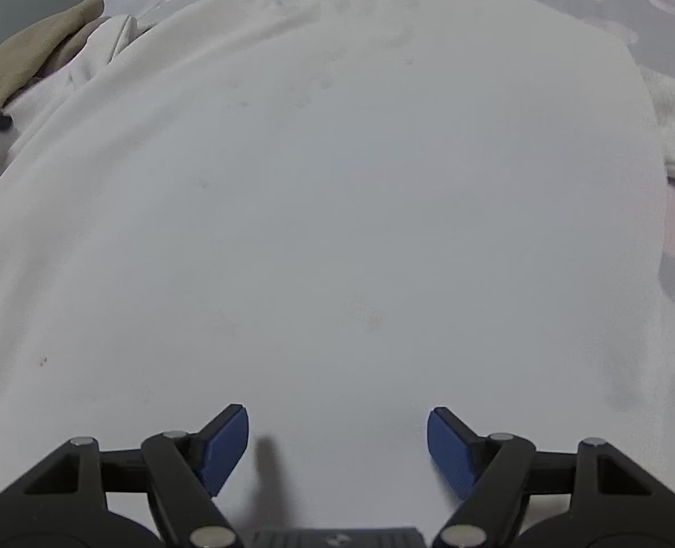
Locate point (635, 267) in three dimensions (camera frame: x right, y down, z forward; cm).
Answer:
(15.8, -0.7, 18.6)

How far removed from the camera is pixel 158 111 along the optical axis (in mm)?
318

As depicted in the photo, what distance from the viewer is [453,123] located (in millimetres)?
260

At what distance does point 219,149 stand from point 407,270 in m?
0.16

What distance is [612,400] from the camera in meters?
0.15

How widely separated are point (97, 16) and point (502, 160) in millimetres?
610

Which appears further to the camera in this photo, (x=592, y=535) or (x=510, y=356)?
(x=510, y=356)

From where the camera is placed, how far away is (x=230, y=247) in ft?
0.75

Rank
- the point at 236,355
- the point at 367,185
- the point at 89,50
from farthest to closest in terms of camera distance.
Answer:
1. the point at 89,50
2. the point at 367,185
3. the point at 236,355

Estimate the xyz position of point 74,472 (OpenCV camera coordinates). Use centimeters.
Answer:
(-6.2, 4.5, 7.7)

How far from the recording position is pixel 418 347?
0.18m

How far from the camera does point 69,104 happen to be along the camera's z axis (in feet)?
1.17

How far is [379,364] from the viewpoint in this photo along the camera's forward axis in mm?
181

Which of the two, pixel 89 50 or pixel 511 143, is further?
pixel 89 50

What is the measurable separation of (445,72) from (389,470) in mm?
279

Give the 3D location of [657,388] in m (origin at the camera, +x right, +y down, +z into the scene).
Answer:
(0.150, 0.049, 0.152)

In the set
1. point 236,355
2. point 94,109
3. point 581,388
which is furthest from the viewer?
point 94,109

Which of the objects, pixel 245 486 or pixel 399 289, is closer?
pixel 245 486

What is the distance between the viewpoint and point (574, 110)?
0.25m

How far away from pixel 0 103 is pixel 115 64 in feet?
0.64

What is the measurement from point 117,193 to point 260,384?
7.26 inches

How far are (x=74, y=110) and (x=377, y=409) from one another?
40.5 cm

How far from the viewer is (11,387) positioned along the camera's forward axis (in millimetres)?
204
